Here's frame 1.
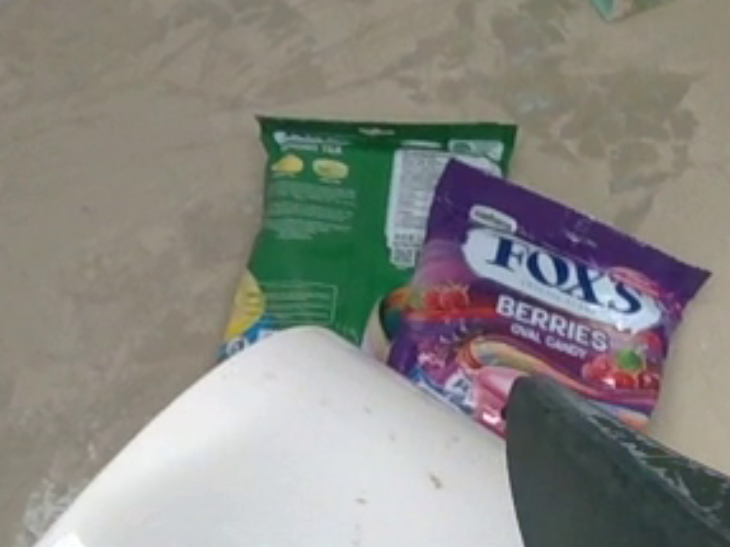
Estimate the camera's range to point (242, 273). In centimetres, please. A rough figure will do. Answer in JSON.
{"answer_cm": 53}
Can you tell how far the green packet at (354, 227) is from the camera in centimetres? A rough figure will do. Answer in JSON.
{"answer_cm": 51}
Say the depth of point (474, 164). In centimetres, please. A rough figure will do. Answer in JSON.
{"answer_cm": 53}
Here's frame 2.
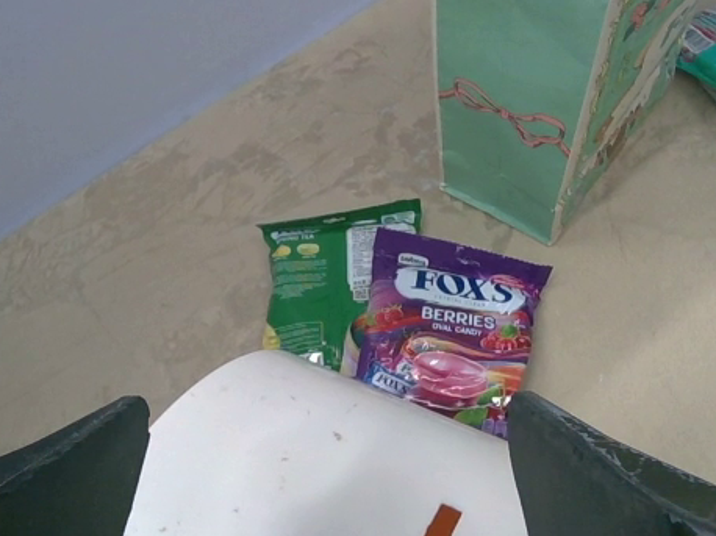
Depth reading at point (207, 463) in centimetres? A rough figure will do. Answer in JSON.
{"answer_cm": 20}
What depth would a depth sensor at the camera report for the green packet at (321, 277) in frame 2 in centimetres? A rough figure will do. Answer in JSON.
{"answer_cm": 49}
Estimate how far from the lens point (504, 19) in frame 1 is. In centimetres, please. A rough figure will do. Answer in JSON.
{"answer_cm": 60}
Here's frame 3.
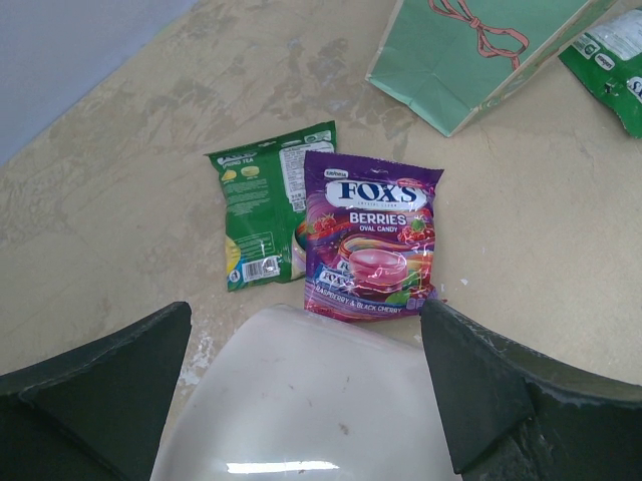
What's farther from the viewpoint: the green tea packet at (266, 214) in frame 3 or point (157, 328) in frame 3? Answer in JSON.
{"answer": "green tea packet at (266, 214) in frame 3"}
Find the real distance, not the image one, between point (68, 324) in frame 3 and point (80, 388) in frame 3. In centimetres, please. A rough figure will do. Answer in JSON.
{"answer_cm": 40}
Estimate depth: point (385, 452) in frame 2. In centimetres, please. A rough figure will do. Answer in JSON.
{"answer_cm": 21}
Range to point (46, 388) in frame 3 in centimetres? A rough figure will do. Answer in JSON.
{"answer_cm": 7}
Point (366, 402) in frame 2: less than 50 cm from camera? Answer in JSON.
{"answer": true}
